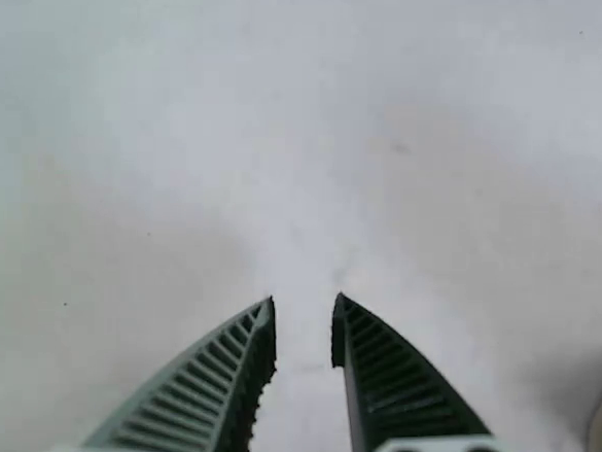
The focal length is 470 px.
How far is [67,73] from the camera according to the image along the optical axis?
18.7cm

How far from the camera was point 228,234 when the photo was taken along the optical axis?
185 millimetres

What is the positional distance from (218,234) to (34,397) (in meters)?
0.09

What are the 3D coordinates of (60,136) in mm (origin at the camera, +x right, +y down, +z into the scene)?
(-95, -35, 183)

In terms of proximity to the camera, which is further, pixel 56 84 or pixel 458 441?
pixel 56 84

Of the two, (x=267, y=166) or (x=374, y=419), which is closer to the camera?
(x=374, y=419)

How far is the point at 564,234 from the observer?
0.658 ft

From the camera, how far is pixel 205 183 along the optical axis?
0.19 m

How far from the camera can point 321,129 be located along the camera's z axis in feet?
0.64

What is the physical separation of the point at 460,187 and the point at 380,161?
0.04 meters

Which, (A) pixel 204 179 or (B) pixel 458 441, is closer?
(B) pixel 458 441

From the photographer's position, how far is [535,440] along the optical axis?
186mm

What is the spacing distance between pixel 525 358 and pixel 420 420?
0.424 feet

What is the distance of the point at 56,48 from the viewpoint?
0.19 meters

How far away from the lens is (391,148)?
0.20 meters

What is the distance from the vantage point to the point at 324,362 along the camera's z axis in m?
0.18

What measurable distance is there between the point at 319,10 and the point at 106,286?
145mm

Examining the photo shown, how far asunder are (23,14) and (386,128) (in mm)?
157

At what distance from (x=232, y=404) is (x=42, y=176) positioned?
136 millimetres

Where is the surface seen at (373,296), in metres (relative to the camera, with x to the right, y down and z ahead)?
(0.029, 0.028, 0.188)

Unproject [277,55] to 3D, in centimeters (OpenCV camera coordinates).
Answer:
(-1.0, -7.3, 19.8)
